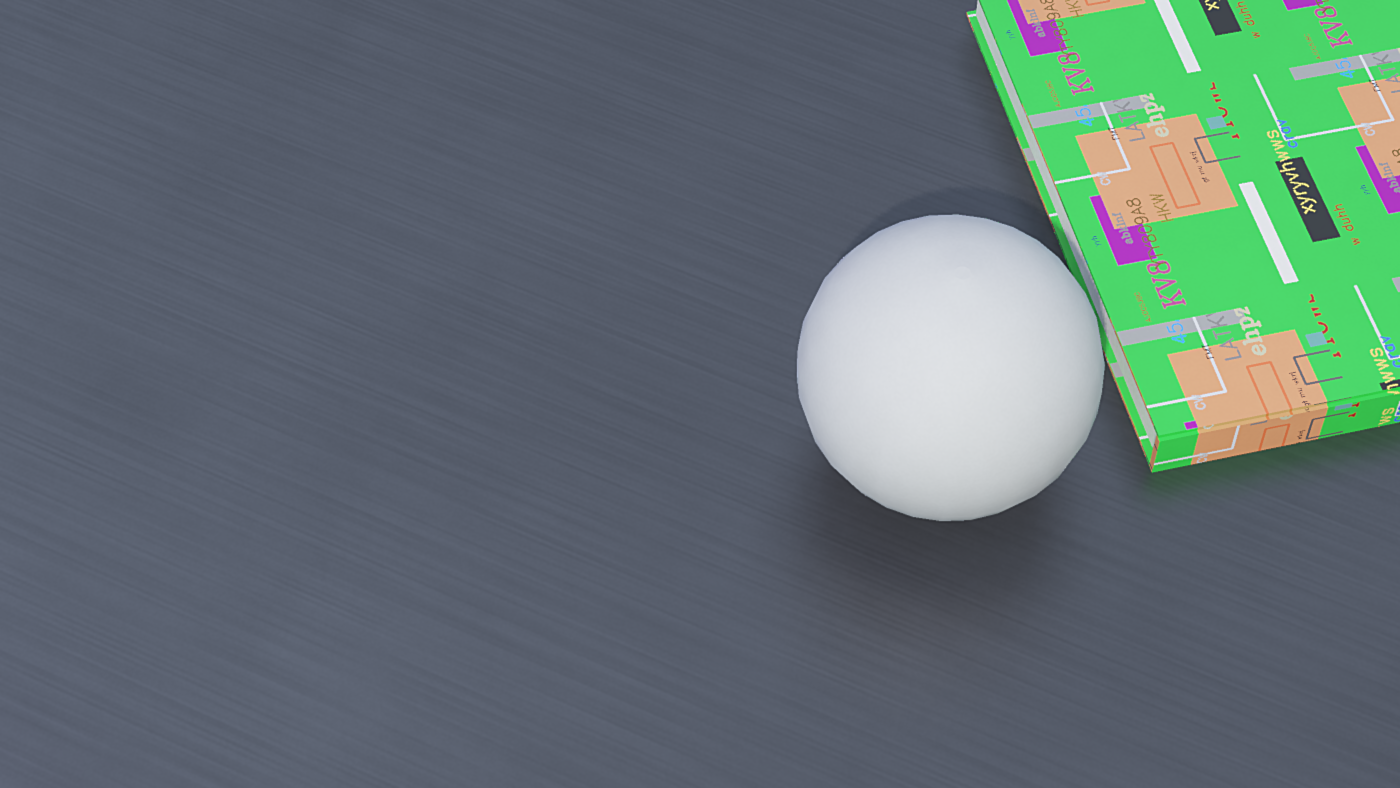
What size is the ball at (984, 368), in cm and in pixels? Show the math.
Actual span ≈ 6.5 cm
Edge pixels: (797, 368), (1103, 368)
Span in pixels = 1103 - 797 = 306 px
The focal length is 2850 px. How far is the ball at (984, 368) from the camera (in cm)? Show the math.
Depth = focal length * actual span / span in pixels = 2850 * 6.5 / 306 = 60.5 cm
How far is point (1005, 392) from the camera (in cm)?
59.0
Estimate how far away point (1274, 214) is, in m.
0.673
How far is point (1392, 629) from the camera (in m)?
0.623
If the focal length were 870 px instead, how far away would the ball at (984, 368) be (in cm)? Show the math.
Depth = focal length * actual span / span in pixels = 870 * 6.5 / 306 = 18.5 cm
